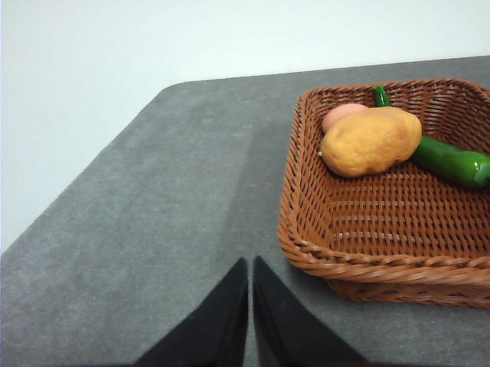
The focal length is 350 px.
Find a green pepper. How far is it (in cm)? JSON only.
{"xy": [448, 159], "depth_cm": 30.7}
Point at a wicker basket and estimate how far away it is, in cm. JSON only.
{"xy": [306, 252], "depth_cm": 20.2}
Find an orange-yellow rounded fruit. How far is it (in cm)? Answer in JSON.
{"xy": [370, 141], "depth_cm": 31.1}
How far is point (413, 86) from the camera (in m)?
0.397
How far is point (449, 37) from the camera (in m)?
0.642
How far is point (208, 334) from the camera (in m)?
0.076
